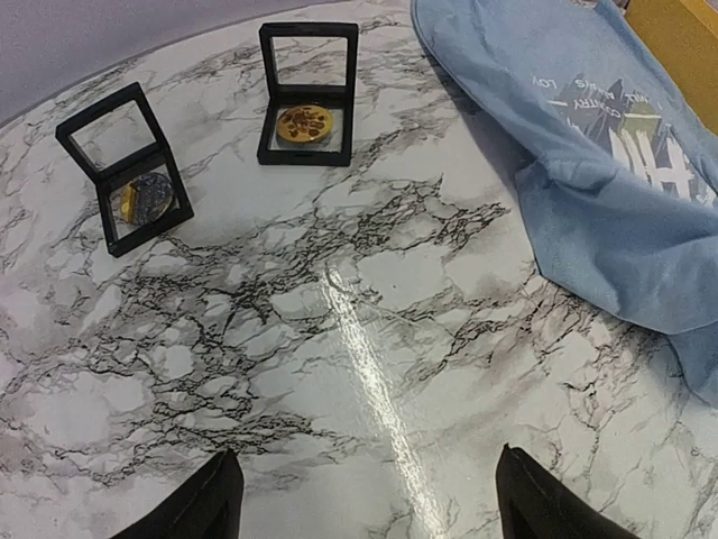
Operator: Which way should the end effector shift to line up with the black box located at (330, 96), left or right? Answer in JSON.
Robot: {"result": "left"}
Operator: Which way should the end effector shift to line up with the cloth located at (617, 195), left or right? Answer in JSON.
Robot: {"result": "right"}
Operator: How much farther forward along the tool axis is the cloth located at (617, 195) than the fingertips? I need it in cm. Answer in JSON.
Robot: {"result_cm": 17.0}
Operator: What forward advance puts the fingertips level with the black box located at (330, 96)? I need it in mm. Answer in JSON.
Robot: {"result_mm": 257}
